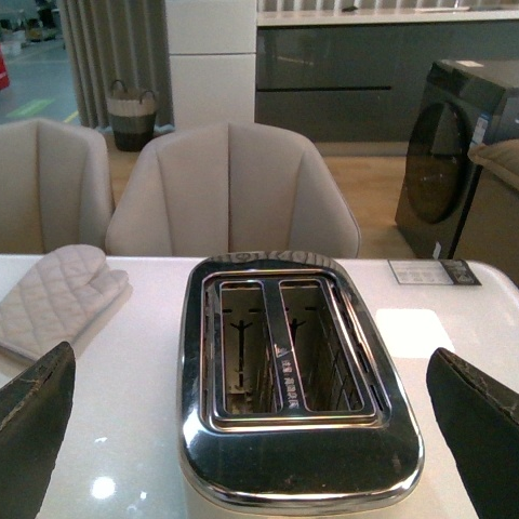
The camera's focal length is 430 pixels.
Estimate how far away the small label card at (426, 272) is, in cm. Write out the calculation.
Real span ~ 13.6 cm
Endpoints: (394, 272), (473, 272)
Span in pixels = 473 - 394 = 79 px
Distance = focal length * real span / span in pixels = 430 * 13.6 / 79 = 74.0 cm
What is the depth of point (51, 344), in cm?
56.0
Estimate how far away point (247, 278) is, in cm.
40.6
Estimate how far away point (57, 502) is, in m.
0.42
